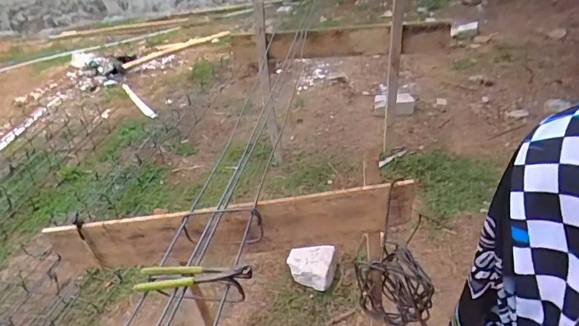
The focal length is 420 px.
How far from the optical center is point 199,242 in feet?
3.52

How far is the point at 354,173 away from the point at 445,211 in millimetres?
574

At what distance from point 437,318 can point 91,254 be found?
1.28 meters

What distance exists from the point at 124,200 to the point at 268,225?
1720 millimetres

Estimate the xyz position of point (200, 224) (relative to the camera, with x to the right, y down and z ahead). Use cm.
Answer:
(-21.8, 15.1, 103.7)

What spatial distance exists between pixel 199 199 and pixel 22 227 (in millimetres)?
981

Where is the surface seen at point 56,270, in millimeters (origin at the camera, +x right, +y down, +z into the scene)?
(-1053, 486, 1913)

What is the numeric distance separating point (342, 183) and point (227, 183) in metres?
0.70

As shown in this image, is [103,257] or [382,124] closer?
[103,257]

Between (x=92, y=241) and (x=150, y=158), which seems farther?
(x=150, y=158)

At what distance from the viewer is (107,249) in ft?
3.67

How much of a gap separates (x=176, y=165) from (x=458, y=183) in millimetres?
1728

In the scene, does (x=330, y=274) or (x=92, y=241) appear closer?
(x=92, y=241)

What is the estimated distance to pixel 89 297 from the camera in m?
1.90

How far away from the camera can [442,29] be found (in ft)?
6.85

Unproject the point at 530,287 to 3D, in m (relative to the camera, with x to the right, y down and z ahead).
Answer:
(0.128, 0.066, 0.224)

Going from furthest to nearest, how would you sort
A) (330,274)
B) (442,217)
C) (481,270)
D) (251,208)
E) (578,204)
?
(442,217) > (330,274) > (251,208) > (481,270) > (578,204)

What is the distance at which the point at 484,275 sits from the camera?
302 millimetres

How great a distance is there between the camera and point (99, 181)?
2592 millimetres

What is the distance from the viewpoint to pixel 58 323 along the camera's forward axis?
5.953ft

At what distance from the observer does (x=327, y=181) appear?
250.1cm

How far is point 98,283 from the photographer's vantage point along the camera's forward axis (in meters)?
1.96

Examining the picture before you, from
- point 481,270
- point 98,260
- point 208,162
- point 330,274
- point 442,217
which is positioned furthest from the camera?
point 208,162
